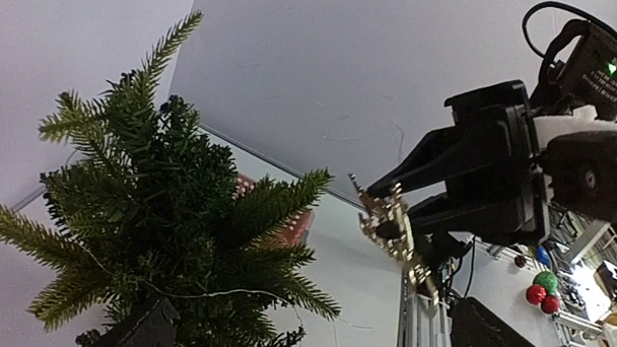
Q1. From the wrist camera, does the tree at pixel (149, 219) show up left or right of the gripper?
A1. Left

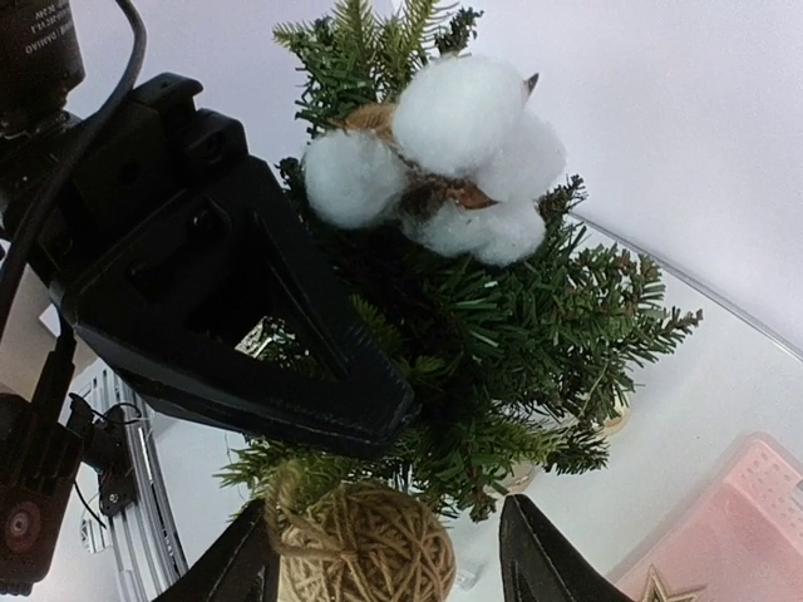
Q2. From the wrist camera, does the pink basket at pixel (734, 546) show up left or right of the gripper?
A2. Right

